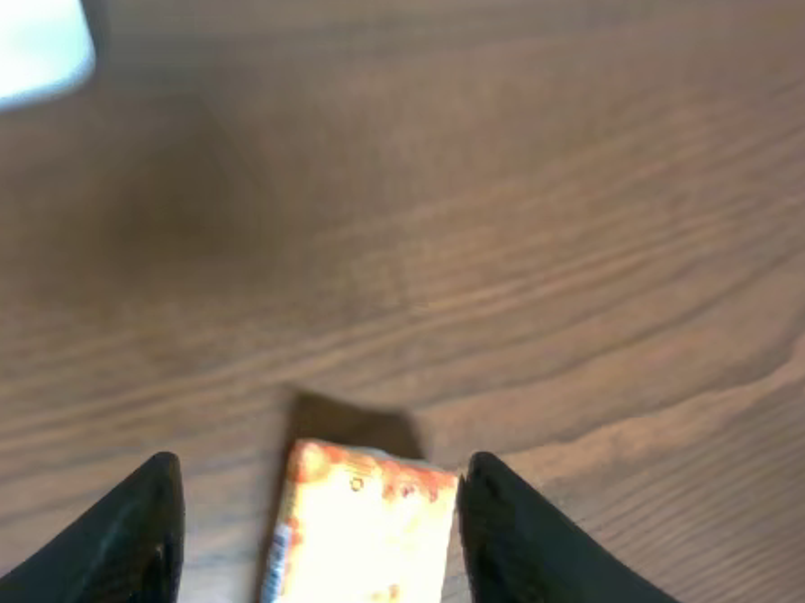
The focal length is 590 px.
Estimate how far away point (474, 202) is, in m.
0.240
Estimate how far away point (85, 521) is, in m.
0.073
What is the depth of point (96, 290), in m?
0.203
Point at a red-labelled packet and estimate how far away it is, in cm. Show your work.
Position in the image: (359, 549)
Edge pixels: (278, 520), (447, 546)
Size in pixels = √((447 - 278)² + (546 - 520)²) = 171 px
True size ≈ 5.4 cm
Depth = focal length × true size / size in pixels = 590 × 5.4 / 171 = 18.6 cm
